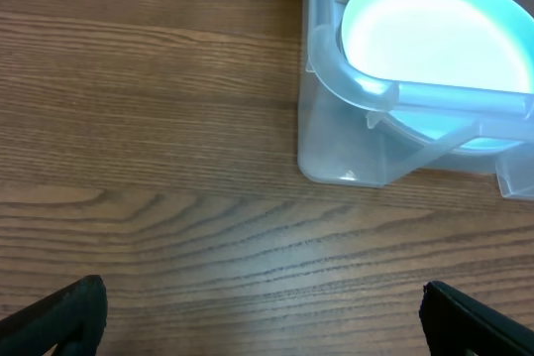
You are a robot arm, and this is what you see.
Q: You're trying to reach the container near 506,134. Move left or right?
A: right
Q: Given the gripper's current pointing direction, how far ahead of the fingertips is the container near 506,134?
A: 63 millimeters
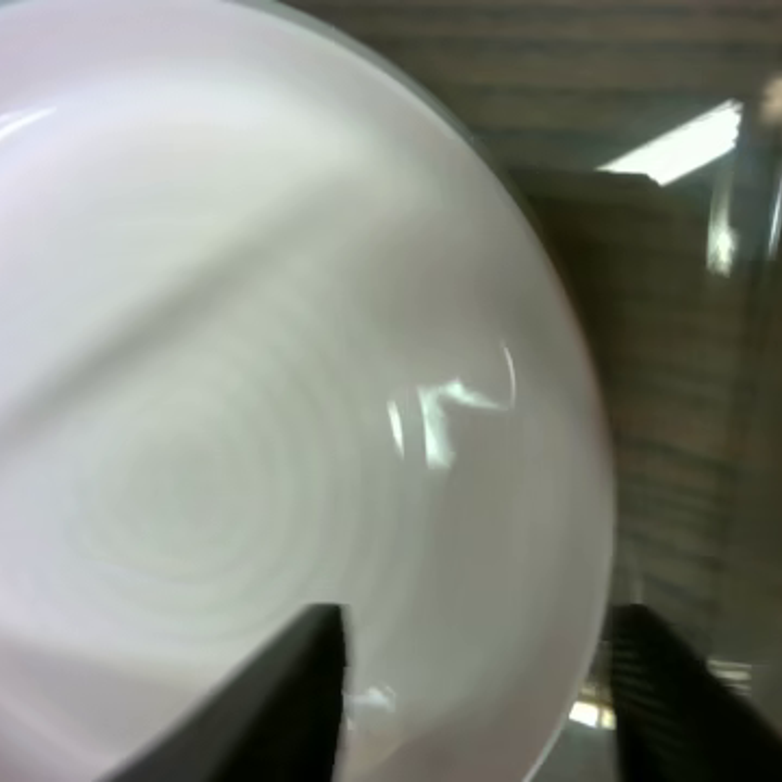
Q: You're trying to reach the plate near 192,394. Move left or right?
A: left
Q: Given the gripper's current pointing direction, how far ahead of the fingertips is the plate near 192,394?
A: 72 millimeters
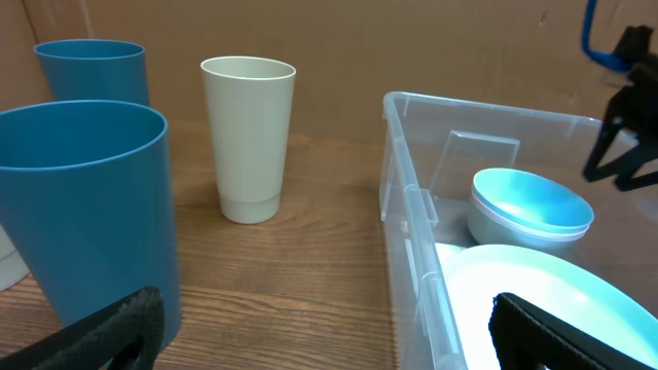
Q: You're trying to reach the container near 453,138. Move left or right?
A: right
Q: Given the gripper's current pointing direction, how far ahead of the fingertips is the blue cup near 95,68?
A: 235 millimeters
